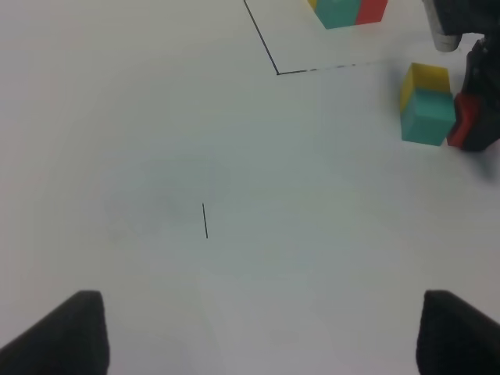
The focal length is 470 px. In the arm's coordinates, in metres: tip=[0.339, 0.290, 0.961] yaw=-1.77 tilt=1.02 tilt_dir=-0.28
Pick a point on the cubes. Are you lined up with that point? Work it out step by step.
Cubes: at (427, 117)
Going straight down, the gripper lands: below the image
Offset right in the image ≈ 0.193 m
Offset up in the image ≈ 0.276 m
Image right, in the arm's axes = (cos(yaw), sin(yaw)) = (cos(-1.77), sin(-1.77)) = (-0.198, -0.980)
Image up, in the arm's axes = (-sin(yaw), cos(yaw)) = (0.980, -0.198)
Move = offset right × image right + offset up × image up = 0.193 × (-0.198, -0.980) + 0.276 × (0.980, -0.198) = (0.232, -0.244) m
Goal = tip + move = (0.339, 0.290) + (0.232, -0.244) = (0.571, 0.046) m
Length of the move = √(0.232² + (-0.244)²) = 0.337 m
Lined up (within 0.02 m)? 0.337 ≥ 0.02, so no
